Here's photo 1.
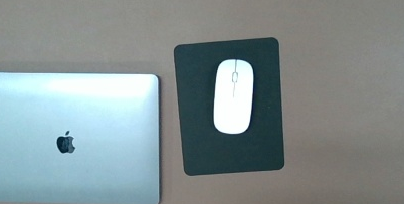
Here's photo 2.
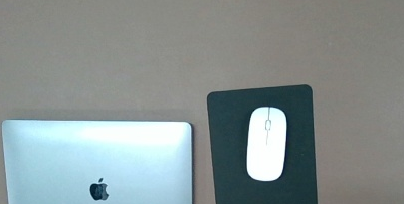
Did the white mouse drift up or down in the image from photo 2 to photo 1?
up
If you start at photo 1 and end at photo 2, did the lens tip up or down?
up
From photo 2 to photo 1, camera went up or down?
down
